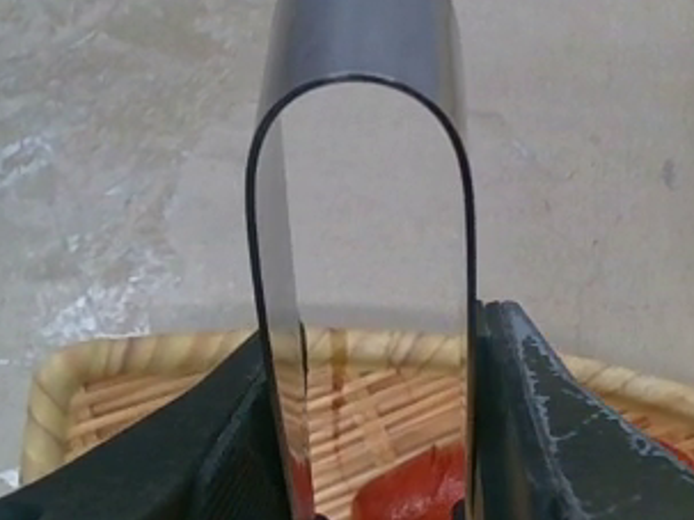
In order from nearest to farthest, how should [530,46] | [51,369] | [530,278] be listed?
[51,369]
[530,278]
[530,46]

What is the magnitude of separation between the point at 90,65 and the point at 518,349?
25.9 cm

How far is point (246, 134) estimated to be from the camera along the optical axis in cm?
34.0

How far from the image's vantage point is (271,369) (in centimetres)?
11.7

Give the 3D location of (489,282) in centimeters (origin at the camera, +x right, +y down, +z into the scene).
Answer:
(4.7, 0.7, 32.3)

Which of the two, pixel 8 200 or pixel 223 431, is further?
pixel 8 200

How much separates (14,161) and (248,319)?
0.10 metres

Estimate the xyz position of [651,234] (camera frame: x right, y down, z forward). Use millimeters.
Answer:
(105, -8, 329)

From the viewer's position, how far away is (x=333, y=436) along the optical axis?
0.928 ft

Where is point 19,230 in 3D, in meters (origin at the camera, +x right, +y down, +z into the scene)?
(-0.104, -0.010, 0.328)

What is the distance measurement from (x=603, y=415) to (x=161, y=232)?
0.24 m

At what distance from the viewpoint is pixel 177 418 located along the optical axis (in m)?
0.10

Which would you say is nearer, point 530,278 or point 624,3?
point 530,278

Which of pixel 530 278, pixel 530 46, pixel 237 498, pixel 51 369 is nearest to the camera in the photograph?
pixel 237 498

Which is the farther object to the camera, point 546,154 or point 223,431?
point 546,154

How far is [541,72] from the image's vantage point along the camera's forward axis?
34.9 centimetres

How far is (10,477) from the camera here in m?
0.30

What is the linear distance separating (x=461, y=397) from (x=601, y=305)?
7.0 centimetres

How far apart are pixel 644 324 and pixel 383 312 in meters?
0.09

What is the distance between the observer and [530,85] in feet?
1.14

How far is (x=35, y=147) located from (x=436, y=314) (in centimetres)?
14.4

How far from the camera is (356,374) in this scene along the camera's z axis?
281mm

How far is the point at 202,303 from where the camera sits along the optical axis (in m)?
0.32
